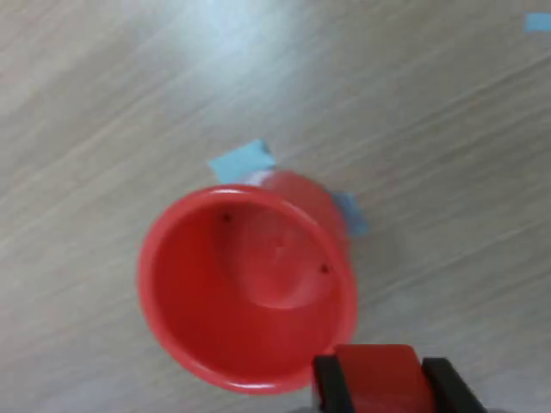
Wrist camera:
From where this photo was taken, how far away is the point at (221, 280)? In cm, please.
Looks like 29 cm.

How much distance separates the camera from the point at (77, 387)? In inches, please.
Approximately 14 in.

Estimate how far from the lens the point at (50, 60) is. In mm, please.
291 mm or so.

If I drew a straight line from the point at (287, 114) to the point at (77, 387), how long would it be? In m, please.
0.23 m or so.

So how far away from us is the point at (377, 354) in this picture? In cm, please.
Roughly 15 cm from the viewpoint.

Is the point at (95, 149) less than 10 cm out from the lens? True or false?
false

